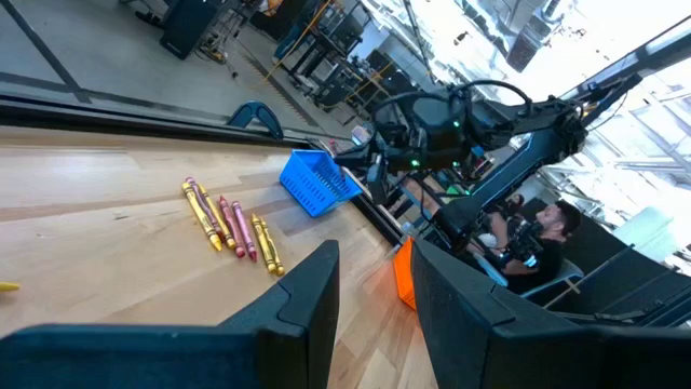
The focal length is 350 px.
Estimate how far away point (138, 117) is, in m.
0.392
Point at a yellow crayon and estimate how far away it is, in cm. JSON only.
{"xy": [188, 189], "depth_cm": 37.8}
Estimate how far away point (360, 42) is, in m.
4.360
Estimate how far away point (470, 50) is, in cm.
406.8
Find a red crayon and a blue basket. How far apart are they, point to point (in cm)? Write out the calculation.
Red crayon: pixel (229, 217), depth ≈ 39.5 cm
Blue basket: pixel (320, 188), depth ≈ 55.0 cm
Offset in the image plane ≈ 9.8 cm
Depth offset = 55.0 − 39.5 = 15.5 cm
Straight-line distance = √(offset in the image plane² + depth offset²) = √(9.8² + 15.5²) = 18.3 cm
